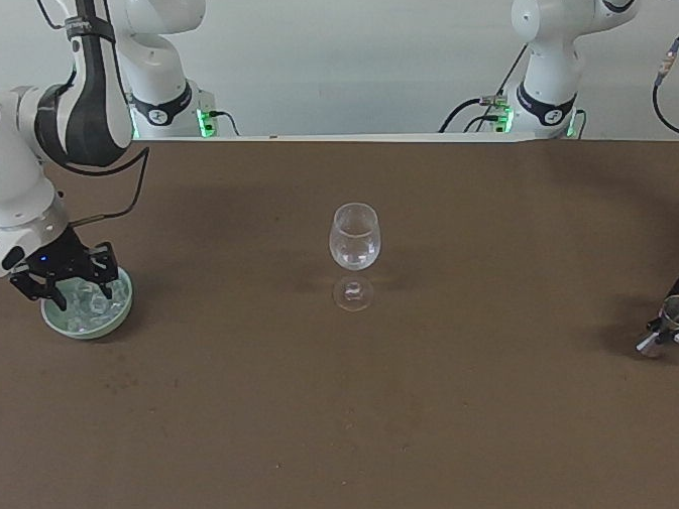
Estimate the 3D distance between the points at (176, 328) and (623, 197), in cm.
84.4
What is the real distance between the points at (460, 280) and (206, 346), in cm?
43.4
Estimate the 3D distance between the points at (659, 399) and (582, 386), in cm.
11.3
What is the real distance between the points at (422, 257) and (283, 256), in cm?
24.3
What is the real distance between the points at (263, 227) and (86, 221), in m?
0.320
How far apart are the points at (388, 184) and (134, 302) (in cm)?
50.6
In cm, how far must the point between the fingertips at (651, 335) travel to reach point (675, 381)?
9.4
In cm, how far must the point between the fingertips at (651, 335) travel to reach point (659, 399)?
10.0
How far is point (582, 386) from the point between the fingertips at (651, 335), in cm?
12.6
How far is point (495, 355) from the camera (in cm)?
97.4
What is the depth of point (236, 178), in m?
1.184
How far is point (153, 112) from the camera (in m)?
1.267
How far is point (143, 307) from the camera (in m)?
1.011
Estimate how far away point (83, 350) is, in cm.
96.4
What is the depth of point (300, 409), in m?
0.917
